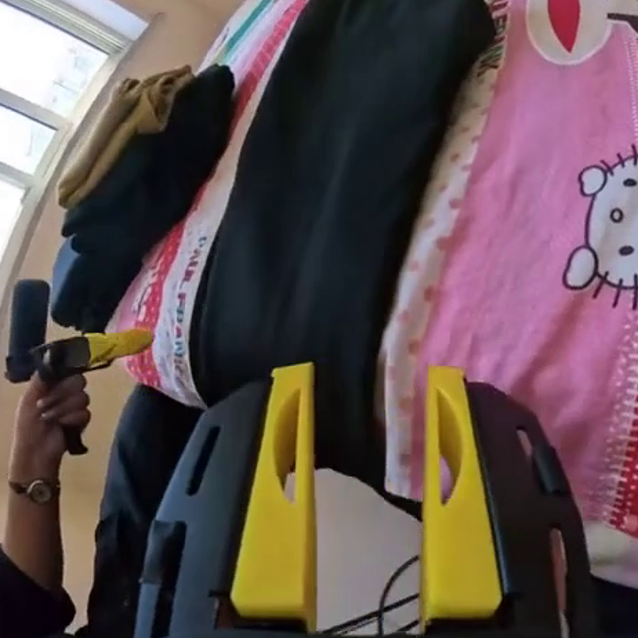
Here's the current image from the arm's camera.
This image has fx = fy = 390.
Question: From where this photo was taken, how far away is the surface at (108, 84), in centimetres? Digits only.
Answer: 141.6

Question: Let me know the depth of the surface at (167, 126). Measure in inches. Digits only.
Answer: 22.8

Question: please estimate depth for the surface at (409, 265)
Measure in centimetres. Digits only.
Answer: 23.5

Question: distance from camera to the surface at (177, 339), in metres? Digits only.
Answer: 0.458

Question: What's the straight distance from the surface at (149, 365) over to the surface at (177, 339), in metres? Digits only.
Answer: 0.110

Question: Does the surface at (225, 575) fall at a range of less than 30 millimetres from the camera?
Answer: no

